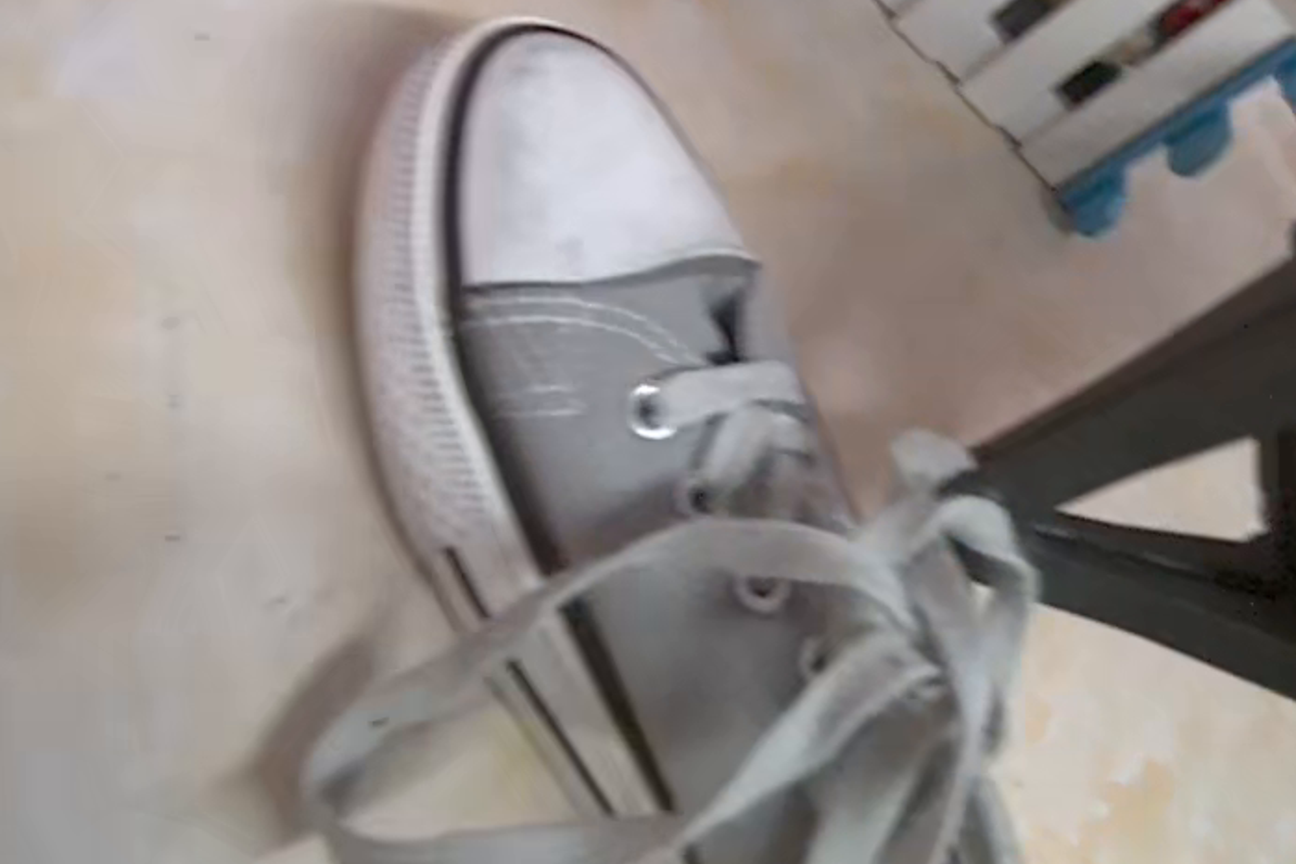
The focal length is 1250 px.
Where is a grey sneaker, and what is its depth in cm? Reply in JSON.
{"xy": [748, 662], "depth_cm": 19.2}
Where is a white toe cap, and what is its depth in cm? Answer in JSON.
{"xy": [586, 199], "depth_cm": 21.1}
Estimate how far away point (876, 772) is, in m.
0.175
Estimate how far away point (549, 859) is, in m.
0.179
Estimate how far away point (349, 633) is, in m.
0.196
